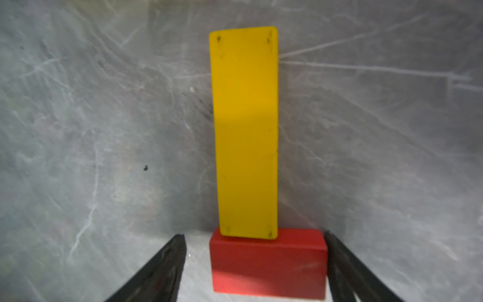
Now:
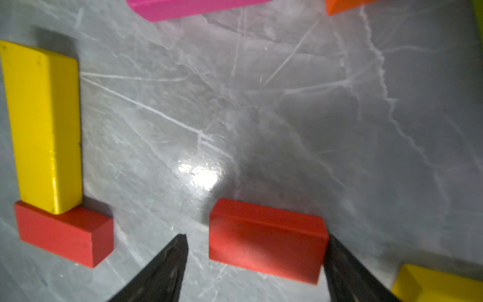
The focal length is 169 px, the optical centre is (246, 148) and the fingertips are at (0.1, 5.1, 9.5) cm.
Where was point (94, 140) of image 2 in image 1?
[293, 134]
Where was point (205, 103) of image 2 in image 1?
[456, 35]
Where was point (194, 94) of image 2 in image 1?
[440, 29]
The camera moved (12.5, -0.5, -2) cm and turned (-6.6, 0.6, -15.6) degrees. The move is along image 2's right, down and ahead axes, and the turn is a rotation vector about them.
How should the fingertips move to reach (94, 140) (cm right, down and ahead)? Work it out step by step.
Match in image 1: (293, 134)
Lens distortion: small
With the camera's turn undone = (293, 134) rotated by (6.6, -0.6, 15.6) degrees = (296, 128)
Shift in x = 296 - 94 = 202 px
Pixels from centre = 296 - 246 = 50 px
Depth = (focal length * move right - pixels from centre * move ahead) / shift = (169 * 12.5 - 50 * (-2)) / 202 = (2112.5 - (-100)) / 202 = 2212.5 / 202 = 11.0 cm
Right of the camera = (x - centre x) * depth / focal length = (94 - 246) * 11.0 / 169 = -9.9 cm
Down from the camera = (y - centre y) * depth / focal length = (140 - 148) * 11.0 / 169 = -0.5 cm
Offset = (right, down, depth) - fingertips = (-9.9, -0.5, 11.0) - (0.1, 5.1, 9.5) = (-10.0, -5.6, 1.5) cm
If I closed now, would that point be between the fingertips? no
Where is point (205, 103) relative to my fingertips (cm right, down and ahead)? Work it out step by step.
Match in image 1: (456, 35)
Lens distortion: small
With the camera's turn undone = (456, 35) rotated by (6.6, -0.6, 15.6) degrees = (492, 73)
Shift in x = 492 - 205 = 287 px
Pixels from centre = 492 - 246 = 246 px
Depth = (focal length * move right - pixels from centre * move ahead) / shift = (169 * 12.5 - 246 * (-2)) / 287 = (2112.5 - (-492)) / 287 = 2604.5 / 287 = 9.1 cm
Right of the camera = (x - centre x) * depth / focal length = (205 - 246) * 9.1 / 169 = -2.2 cm
Down from the camera = (y - centre y) * depth / focal length = (103 - 148) * 9.1 / 169 = -2.4 cm
Offset = (right, down, depth) - fingertips = (-2.2, -2.4, 9.1) - (0.1, 5.1, 9.5) = (-2.3, -7.5, -0.4) cm
If I closed now, would that point be between the fingertips? no
